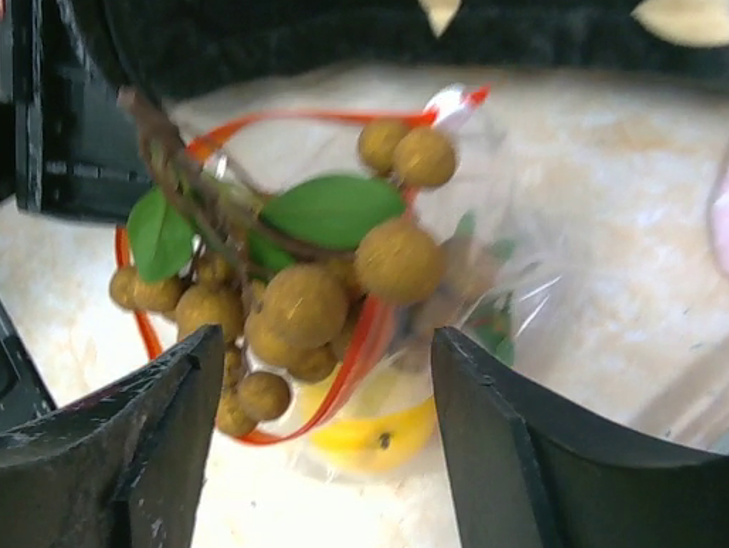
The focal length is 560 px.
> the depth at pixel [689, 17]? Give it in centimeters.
33
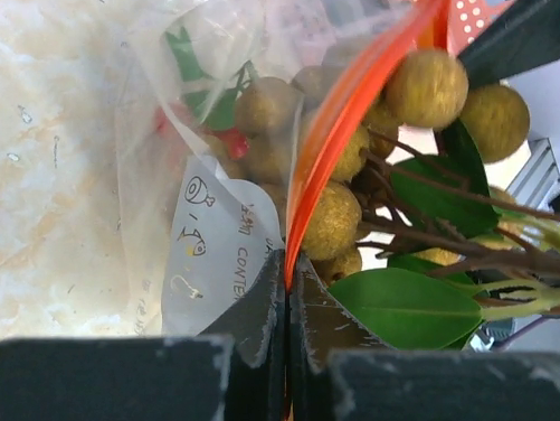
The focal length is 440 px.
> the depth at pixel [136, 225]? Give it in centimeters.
28
